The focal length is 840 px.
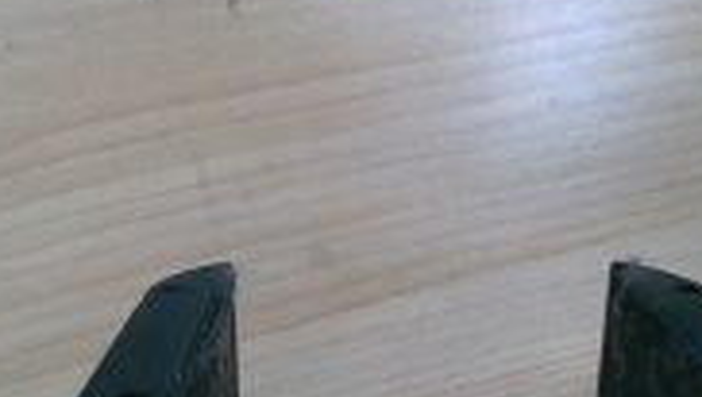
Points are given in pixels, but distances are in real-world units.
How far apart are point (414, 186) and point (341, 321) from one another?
0.044 metres

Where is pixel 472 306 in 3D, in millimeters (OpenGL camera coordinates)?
(26, -23, -177)

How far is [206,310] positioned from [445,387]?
8.3cm

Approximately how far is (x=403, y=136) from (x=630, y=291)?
12.1 centimetres

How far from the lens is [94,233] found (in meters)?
0.188

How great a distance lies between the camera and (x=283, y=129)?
0.704 feet

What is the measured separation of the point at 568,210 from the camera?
19.8 centimetres

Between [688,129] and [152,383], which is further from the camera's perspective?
[688,129]

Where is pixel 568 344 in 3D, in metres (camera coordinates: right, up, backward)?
(0.045, -0.030, -0.171)

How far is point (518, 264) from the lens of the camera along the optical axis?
186 mm

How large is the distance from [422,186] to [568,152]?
0.040 m

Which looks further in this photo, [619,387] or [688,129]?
[688,129]

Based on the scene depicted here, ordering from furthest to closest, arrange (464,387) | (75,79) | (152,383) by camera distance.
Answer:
(75,79), (464,387), (152,383)

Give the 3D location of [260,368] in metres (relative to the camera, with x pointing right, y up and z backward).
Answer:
(-0.018, -0.034, -0.164)

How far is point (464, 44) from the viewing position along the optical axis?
24.3 cm

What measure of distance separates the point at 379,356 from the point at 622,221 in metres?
0.070

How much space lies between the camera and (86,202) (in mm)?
194

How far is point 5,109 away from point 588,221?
0.148m

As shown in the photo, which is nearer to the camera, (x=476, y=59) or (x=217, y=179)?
(x=217, y=179)

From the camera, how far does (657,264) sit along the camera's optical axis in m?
0.187

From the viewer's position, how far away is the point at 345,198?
7.81 inches

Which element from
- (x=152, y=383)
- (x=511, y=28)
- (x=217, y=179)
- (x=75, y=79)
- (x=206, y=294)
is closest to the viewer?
(x=152, y=383)

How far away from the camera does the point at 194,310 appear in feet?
0.297
